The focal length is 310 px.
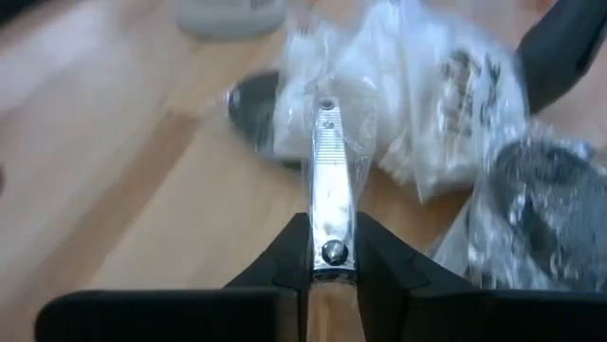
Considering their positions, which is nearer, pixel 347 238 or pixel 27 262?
pixel 347 238

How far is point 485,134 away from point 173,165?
168 mm

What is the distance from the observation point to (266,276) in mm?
62

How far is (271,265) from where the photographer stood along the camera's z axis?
0.219 ft

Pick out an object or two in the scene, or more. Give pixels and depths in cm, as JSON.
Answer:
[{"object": "silvery nail clipper", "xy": [329, 203], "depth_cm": 10.3}]

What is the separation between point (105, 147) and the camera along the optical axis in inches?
7.51

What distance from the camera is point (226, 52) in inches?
10.13

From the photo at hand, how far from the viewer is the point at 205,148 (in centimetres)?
19.4

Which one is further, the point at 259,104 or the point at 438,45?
the point at 259,104

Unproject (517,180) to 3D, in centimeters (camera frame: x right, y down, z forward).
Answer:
(8.8, 0.3, 12.6)

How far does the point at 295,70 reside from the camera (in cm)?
16.0

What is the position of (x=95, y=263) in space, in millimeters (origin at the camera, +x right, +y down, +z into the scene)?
(-102, 44, 148)

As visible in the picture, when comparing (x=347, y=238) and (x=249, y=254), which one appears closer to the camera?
(x=347, y=238)

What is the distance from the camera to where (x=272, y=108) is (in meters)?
0.20

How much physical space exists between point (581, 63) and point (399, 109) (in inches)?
5.26

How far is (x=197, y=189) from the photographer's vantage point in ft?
0.58

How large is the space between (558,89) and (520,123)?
0.297 ft

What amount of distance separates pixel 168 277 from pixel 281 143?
0.276 feet
